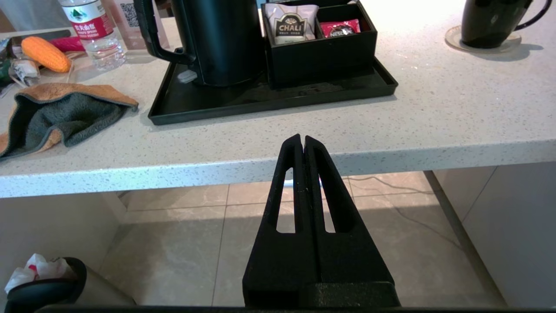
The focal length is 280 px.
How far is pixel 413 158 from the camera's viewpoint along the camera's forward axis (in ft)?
1.126

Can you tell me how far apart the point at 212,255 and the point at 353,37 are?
1098 mm

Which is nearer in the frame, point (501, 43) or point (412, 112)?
point (412, 112)

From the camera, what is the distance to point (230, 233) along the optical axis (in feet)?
4.305

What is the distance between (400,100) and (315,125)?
0.135 meters

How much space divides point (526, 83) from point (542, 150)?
0.128 meters

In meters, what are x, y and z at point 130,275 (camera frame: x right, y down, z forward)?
(-0.632, 0.514, 1.220)

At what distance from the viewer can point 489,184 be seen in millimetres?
956

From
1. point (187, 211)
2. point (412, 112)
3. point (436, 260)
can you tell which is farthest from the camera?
point (187, 211)

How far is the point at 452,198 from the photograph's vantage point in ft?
3.924

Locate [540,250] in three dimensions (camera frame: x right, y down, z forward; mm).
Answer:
(732, 259, 778)

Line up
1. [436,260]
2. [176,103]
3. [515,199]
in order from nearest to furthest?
[176,103] < [515,199] < [436,260]

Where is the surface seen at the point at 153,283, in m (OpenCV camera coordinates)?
(-0.518, 0.531, 1.189)

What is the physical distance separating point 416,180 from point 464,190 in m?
0.296

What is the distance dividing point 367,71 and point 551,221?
70.2cm

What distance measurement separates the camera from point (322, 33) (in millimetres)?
463

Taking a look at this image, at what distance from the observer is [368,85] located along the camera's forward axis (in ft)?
1.426

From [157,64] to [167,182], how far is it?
0.315 meters

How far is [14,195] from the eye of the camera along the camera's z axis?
15.35 inches

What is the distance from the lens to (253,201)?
142.2 cm

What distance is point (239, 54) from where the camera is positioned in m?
0.447

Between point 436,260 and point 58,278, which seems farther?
point 436,260

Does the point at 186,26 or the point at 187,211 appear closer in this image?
the point at 186,26
